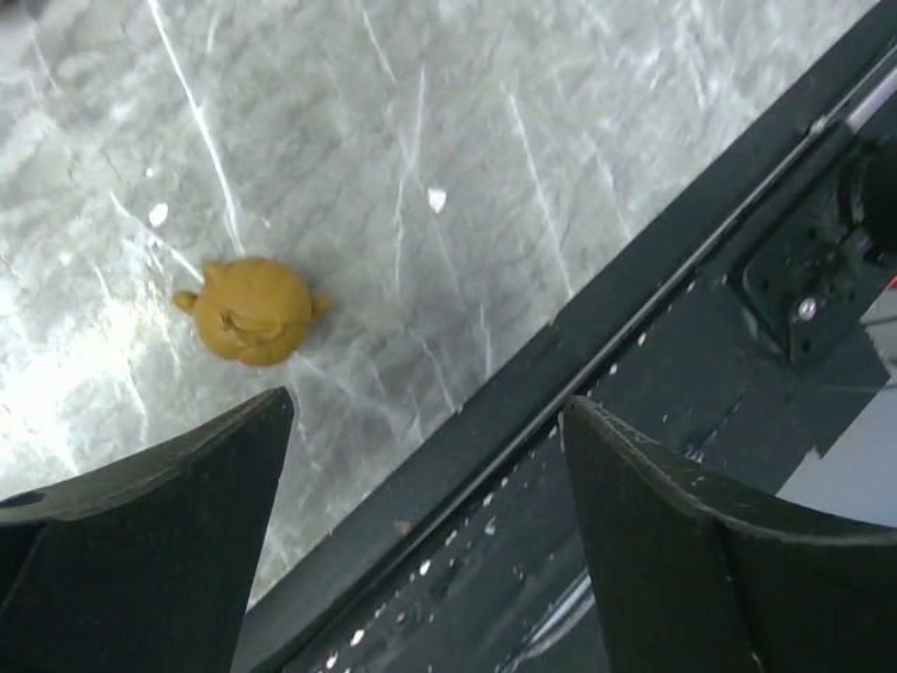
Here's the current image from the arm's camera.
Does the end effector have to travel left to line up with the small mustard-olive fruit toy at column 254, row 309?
yep

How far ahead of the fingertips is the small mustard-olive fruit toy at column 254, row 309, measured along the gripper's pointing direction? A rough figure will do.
roughly 3cm

